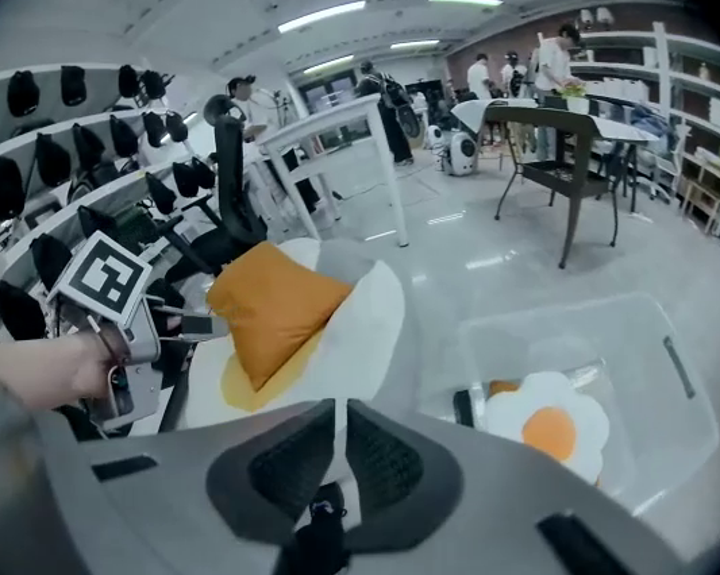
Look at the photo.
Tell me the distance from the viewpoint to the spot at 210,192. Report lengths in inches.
The spot at 210,192 sits about 50.1in away.

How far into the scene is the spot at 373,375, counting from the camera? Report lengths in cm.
Approximately 42.4cm.

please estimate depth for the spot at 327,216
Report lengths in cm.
Close to 200.7cm.

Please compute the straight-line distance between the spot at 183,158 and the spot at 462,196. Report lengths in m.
I'd say 2.166m.

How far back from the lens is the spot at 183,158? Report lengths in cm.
That's 102.2cm.

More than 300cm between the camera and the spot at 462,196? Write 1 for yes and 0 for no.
0

